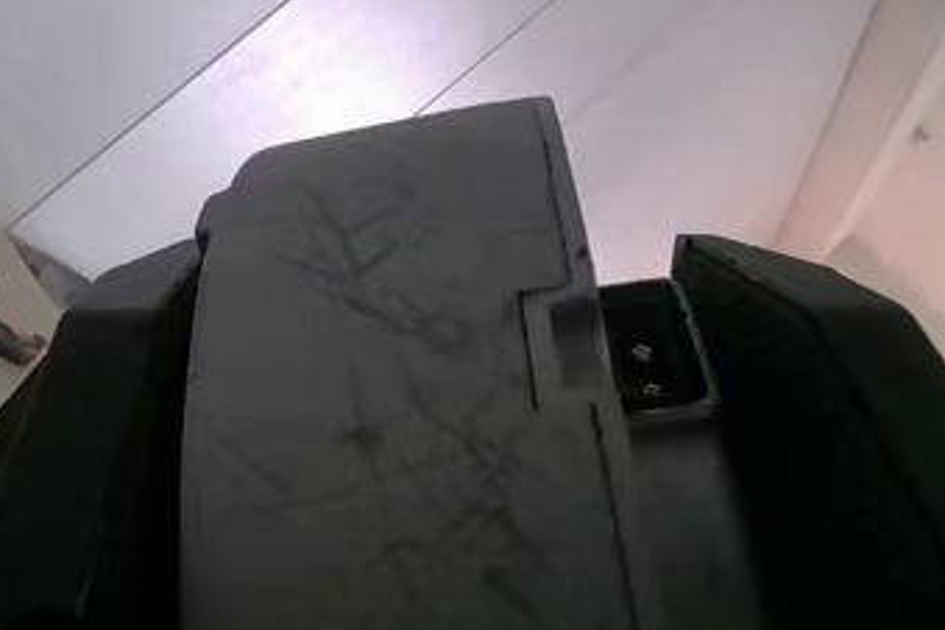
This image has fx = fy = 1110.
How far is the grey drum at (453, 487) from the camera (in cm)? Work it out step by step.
Real size: about 2.8 cm
Edges: (182, 519), (620, 468)
Apparent size = sqrt((620 - 182)^2 + (519 - 468)^2) = 441 px
Depth = focal length * real size / apparent size = 1110 * 2.8 / 441 = 7.0 cm
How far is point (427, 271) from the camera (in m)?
0.083
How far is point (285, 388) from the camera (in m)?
0.076
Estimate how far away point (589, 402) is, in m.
0.072
